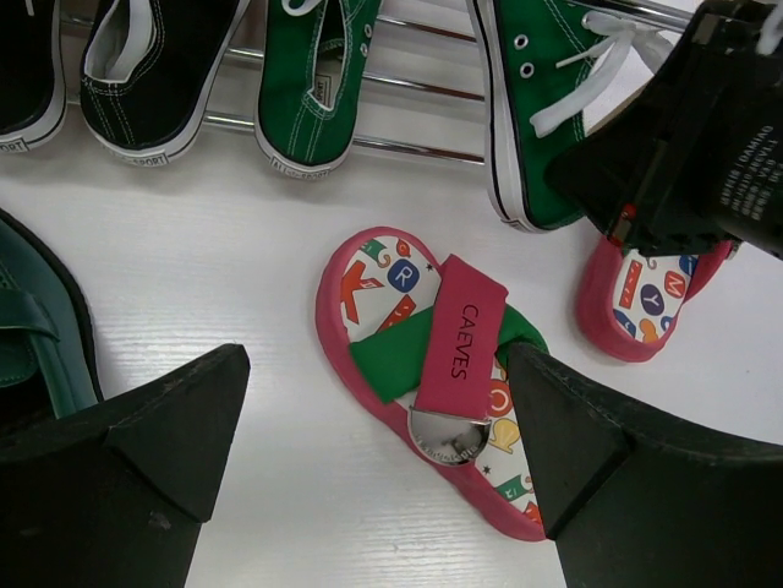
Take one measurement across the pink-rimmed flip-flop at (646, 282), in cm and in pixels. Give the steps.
Real size ≈ 8.3 cm
Endpoints: (597, 247), (681, 307)
Size in the image = sqrt((681 - 597)^2 + (307 - 247)^2) = 103 px
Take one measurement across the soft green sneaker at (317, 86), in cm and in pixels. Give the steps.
Real size ≈ 6.2 cm
Endpoints: (262, 81), (359, 91)
Size in the image = sqrt((359 - 262)^2 + (91 - 81)^2) = 98 px
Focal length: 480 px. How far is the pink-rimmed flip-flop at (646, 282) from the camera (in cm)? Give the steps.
Distance = focal length * real size / size in the image = 480 * 8.3 / 103 = 38.7 cm
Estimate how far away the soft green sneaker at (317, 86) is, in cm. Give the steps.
Distance = focal length * real size / size in the image = 480 * 6.2 / 98 = 30.4 cm
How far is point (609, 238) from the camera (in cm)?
22.1
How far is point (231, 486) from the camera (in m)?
0.309
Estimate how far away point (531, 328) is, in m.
0.301
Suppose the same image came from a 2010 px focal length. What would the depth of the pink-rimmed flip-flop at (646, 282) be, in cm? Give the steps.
Distance = focal length * real size / size in the image = 2010 * 8.3 / 103 = 162.0 cm
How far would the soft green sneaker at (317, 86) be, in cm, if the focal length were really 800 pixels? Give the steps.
Distance = focal length * real size / size in the image = 800 * 6.2 / 98 = 50.6 cm
